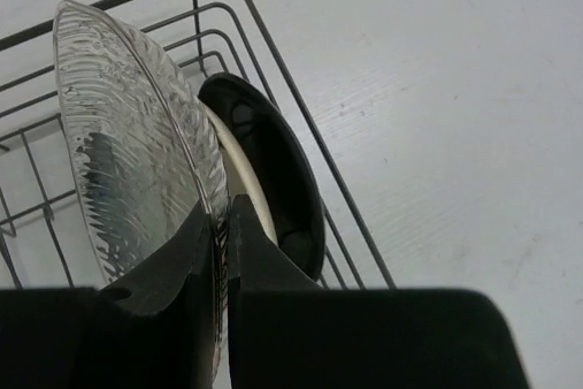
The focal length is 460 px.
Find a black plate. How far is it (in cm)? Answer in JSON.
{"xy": [265, 135], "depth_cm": 25.1}
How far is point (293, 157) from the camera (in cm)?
24.0
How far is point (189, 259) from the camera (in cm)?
9.1
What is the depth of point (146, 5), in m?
0.404
